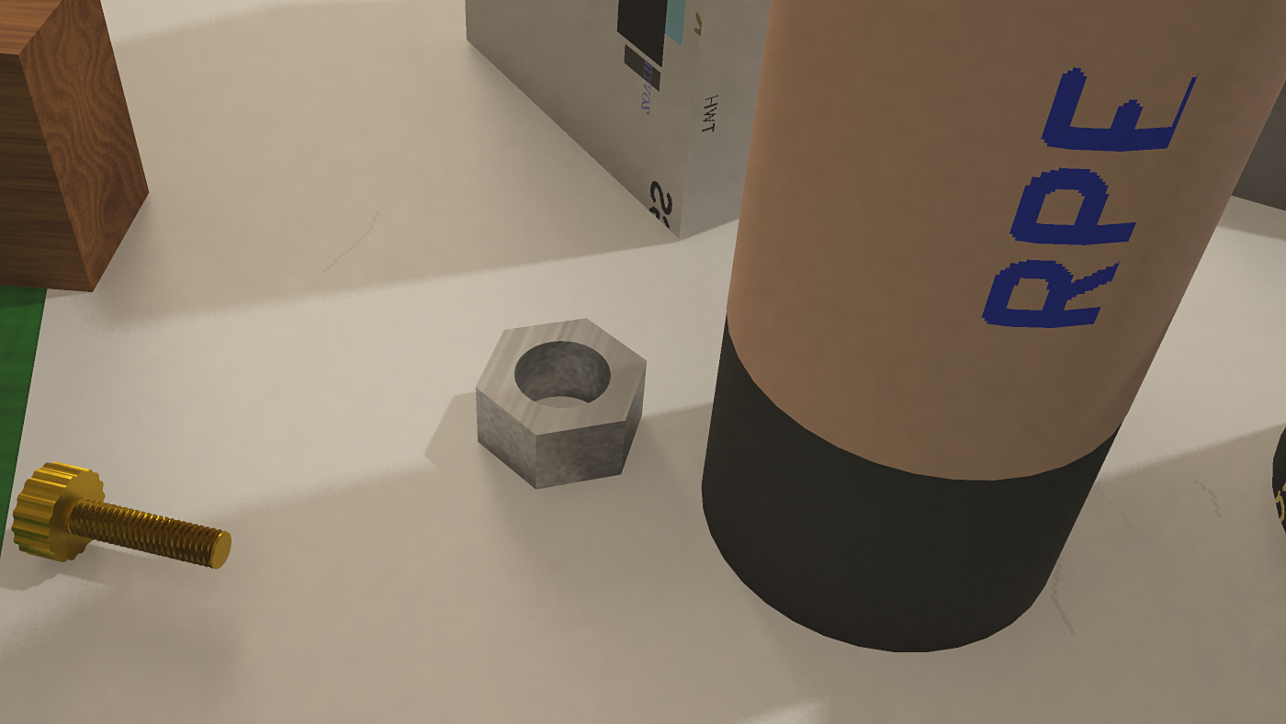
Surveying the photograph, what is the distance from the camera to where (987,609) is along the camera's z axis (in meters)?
0.187

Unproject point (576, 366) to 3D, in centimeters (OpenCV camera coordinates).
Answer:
(-1.2, 0.1, 22.0)

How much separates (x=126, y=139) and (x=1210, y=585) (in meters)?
0.215

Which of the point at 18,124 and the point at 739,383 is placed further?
the point at 18,124

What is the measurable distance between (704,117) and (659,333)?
0.140 feet

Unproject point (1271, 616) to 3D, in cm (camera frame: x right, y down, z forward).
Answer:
(10.1, 4.1, 20.0)

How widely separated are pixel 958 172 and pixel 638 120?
13.2 cm

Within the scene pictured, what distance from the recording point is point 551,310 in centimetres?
24.3

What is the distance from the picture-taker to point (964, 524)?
170mm

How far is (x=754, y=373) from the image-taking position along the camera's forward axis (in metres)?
0.173

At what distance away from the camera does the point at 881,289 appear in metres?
0.147

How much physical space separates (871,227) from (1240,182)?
0.180 meters

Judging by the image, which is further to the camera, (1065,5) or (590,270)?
(590,270)

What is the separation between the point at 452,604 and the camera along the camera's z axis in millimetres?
192

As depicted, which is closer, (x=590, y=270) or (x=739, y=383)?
(x=739, y=383)

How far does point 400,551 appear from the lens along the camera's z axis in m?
0.198

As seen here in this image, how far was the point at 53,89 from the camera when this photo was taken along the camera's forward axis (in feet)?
0.709
